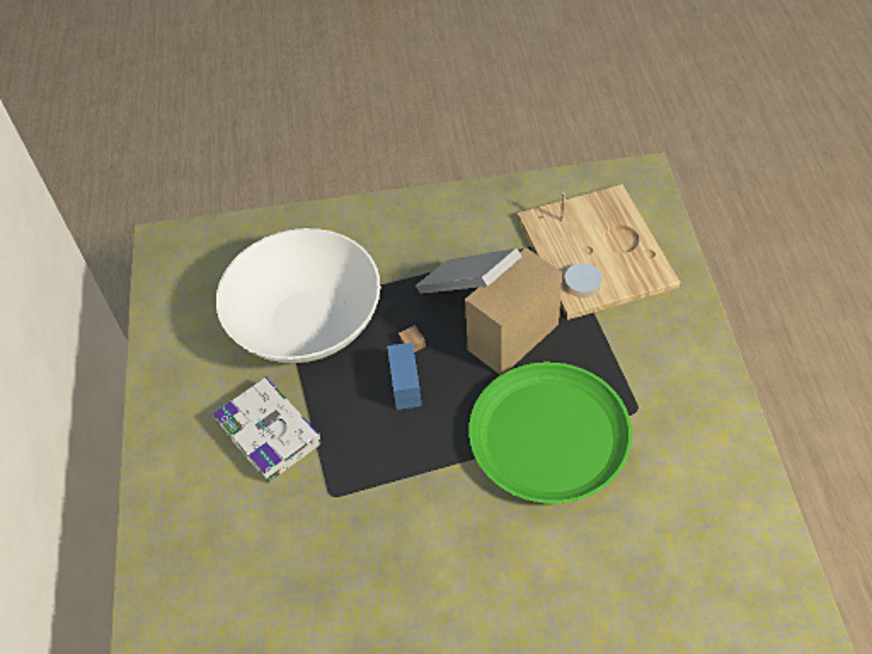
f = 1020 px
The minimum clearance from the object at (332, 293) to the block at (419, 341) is 4 cm.
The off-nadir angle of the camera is 36°.
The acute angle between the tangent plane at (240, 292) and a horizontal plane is 52°.
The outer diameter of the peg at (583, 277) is 4 cm.
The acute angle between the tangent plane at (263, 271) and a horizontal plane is 49°.
